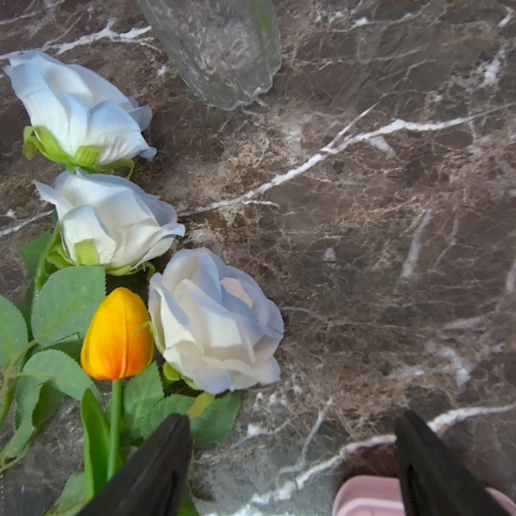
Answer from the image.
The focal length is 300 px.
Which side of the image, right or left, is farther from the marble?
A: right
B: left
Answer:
B: left
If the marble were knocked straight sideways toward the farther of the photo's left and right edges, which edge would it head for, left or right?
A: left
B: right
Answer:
A: left
